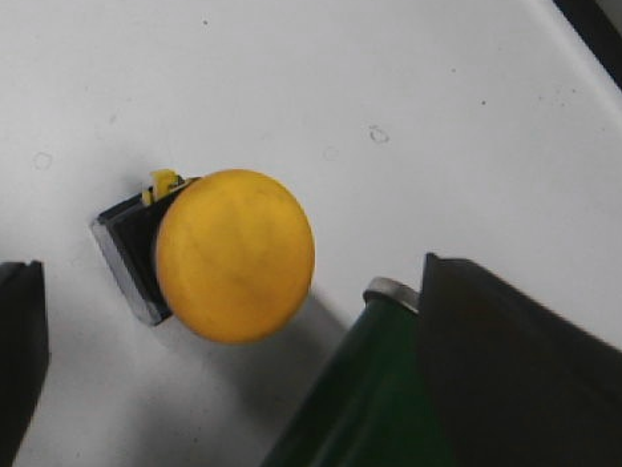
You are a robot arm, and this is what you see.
- How wide must the gripper open to fit around the yellow button at (234,242) in centimetres? A rough figure will do.
= 4
- How far is the yellow button at (234,242) from me, looking through this camera in centimetres? A rough figure will do.
= 15
